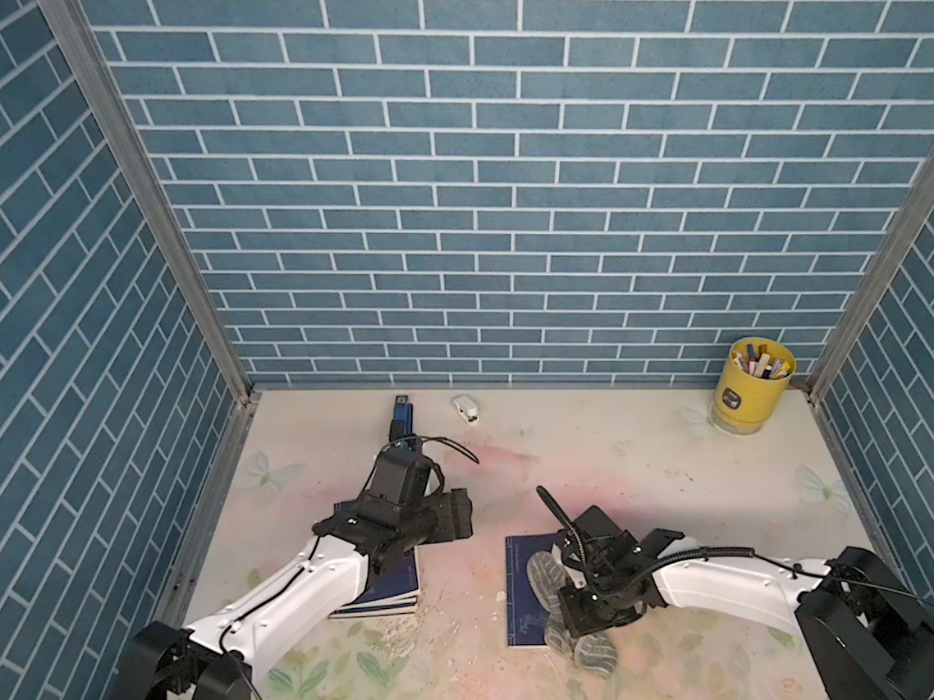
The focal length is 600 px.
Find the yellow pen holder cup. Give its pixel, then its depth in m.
(751, 392), 1.087 m
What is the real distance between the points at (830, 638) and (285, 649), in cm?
44.4
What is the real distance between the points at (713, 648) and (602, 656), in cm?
17.5
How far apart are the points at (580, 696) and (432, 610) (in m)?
0.254
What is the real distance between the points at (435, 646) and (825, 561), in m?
0.569
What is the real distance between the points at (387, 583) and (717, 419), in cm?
69.3
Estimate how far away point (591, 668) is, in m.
0.852
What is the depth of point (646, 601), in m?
0.678
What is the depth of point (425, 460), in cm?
71.4
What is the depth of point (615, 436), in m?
1.157
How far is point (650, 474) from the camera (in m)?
1.107
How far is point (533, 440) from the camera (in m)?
1.150
